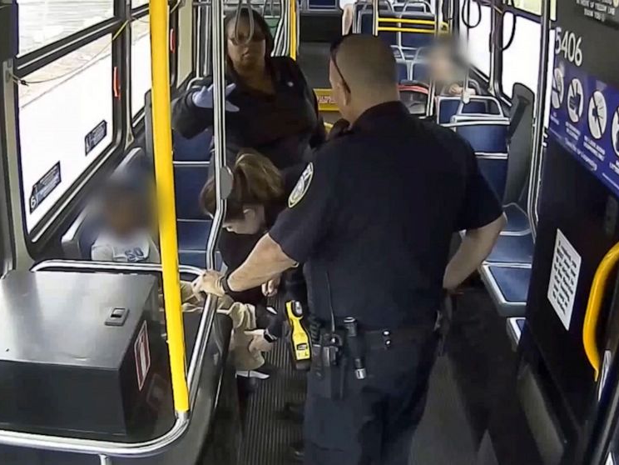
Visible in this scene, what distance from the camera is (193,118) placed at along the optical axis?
317 centimetres

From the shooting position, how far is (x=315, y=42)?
10211 mm

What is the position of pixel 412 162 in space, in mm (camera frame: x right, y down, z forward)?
(264, -179, 2070)

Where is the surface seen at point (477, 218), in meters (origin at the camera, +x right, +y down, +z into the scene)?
(0.48, -0.04, 2.32)

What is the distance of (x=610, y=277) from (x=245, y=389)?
1991 mm

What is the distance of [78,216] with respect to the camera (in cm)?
312

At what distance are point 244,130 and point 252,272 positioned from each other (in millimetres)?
1213

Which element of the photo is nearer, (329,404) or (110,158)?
(329,404)

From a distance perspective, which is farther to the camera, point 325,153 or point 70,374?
point 325,153

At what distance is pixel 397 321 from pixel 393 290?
0.32 ft

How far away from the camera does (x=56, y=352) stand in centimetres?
152

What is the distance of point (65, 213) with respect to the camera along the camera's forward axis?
9.96 ft

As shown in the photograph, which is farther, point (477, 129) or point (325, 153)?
point (477, 129)

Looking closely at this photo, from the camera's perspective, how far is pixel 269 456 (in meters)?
3.01

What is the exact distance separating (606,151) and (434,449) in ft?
6.14

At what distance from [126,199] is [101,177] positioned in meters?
1.25

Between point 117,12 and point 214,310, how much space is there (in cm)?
242

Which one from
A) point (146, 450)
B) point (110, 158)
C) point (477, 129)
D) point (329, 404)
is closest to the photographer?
point (146, 450)

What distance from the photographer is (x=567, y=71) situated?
5.65 feet

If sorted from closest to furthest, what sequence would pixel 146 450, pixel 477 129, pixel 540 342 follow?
pixel 146 450
pixel 540 342
pixel 477 129

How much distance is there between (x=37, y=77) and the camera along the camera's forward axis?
2.76 m

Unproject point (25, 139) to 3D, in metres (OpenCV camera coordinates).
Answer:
(-0.98, -0.32, 2.71)

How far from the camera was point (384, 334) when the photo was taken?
87.6 inches
